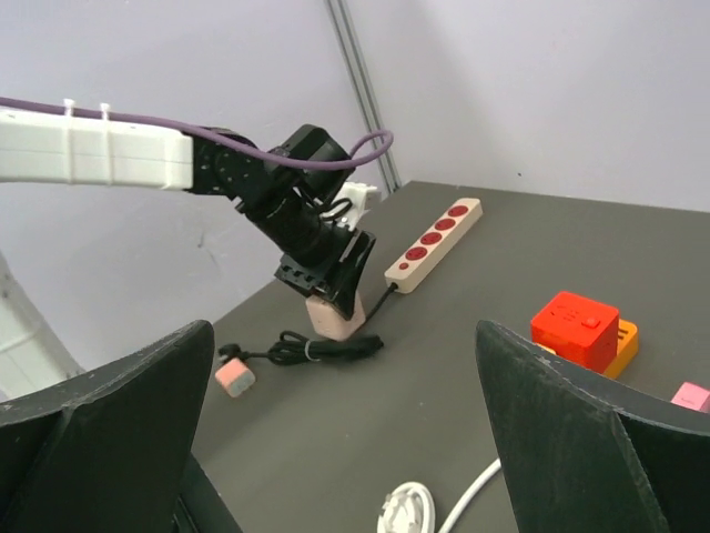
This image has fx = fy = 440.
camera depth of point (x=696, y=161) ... 23.0 in
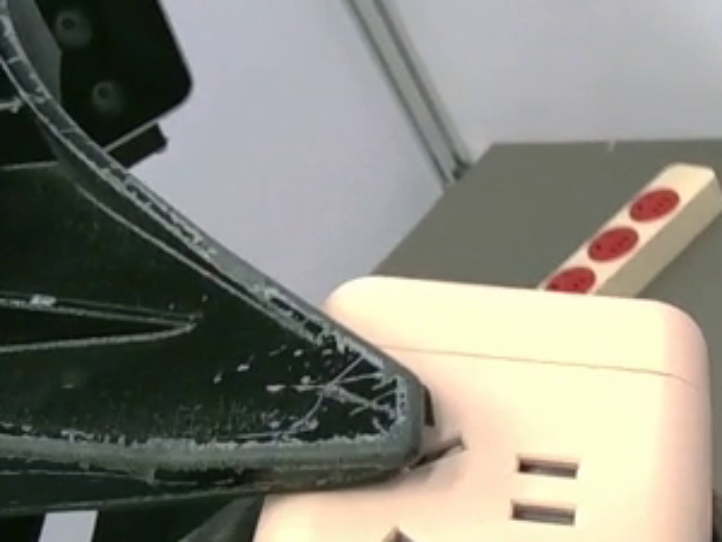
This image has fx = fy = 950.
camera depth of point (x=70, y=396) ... 4.8 in
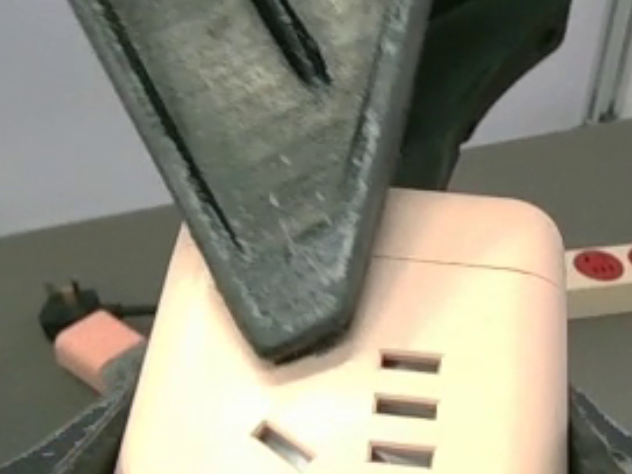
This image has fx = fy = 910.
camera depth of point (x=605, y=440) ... 4.4 in
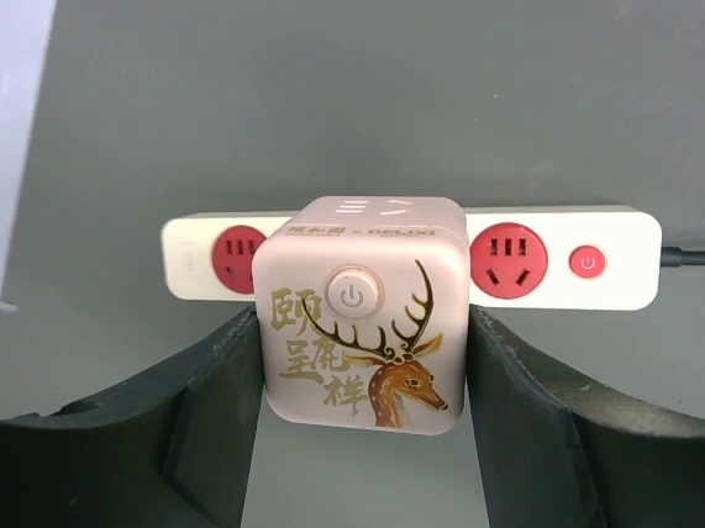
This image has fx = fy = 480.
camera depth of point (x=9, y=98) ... 11.3 in
